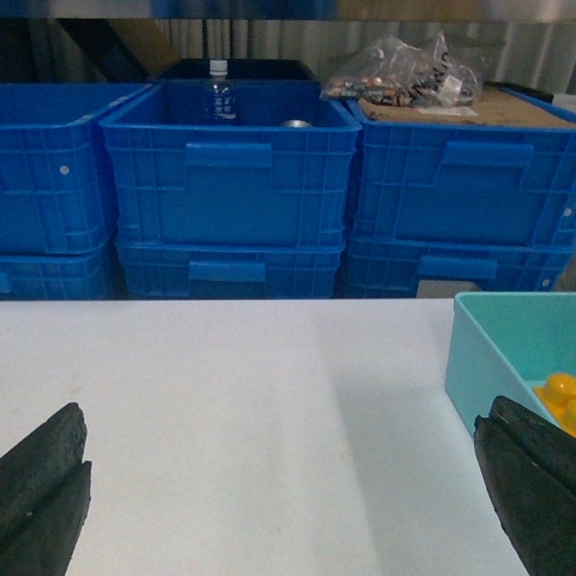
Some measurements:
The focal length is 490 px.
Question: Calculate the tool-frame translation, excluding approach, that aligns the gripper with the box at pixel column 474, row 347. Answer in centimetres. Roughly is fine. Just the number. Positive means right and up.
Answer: (18, -17)

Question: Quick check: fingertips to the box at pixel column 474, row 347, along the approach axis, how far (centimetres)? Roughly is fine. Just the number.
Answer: 25

